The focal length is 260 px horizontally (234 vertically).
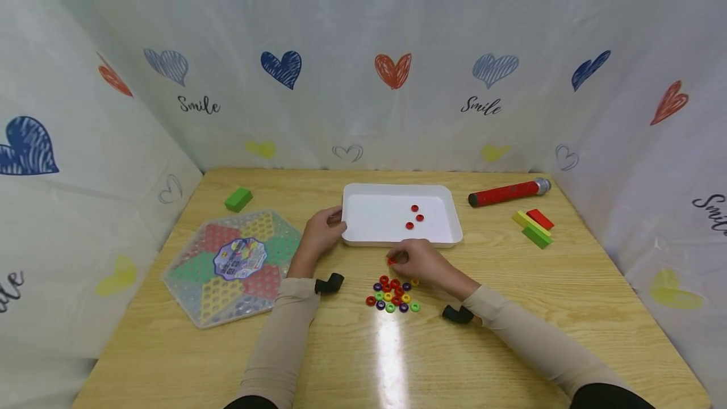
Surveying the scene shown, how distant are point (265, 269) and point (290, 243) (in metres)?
0.078

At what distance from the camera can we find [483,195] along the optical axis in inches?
26.71

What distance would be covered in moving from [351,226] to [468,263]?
271mm

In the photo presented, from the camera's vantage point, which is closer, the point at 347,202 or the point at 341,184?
the point at 347,202

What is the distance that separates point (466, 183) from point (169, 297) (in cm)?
74.4

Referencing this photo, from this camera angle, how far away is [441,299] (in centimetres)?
53.1

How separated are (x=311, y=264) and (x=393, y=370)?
241 mm

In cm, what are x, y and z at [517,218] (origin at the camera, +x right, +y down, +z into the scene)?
(38.2, 3.8, 66.5)

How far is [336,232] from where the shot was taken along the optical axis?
0.532 metres

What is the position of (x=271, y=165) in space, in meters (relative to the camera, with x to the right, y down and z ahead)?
(-0.267, -0.124, 0.741)

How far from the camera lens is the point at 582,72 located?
538 millimetres

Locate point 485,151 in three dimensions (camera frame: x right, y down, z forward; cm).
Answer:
(32.3, -15.9, 71.4)

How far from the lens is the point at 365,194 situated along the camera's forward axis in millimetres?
643

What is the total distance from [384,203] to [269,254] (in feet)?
0.956

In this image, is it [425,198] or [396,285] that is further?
[425,198]

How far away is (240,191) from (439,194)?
49.9 cm

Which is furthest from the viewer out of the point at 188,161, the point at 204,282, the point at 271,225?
the point at 188,161

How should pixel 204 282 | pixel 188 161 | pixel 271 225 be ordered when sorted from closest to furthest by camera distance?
1. pixel 204 282
2. pixel 271 225
3. pixel 188 161

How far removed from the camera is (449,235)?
2.048 feet

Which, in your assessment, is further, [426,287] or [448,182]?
[448,182]

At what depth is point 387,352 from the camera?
1.472ft

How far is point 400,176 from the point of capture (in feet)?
2.518

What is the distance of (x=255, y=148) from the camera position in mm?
681
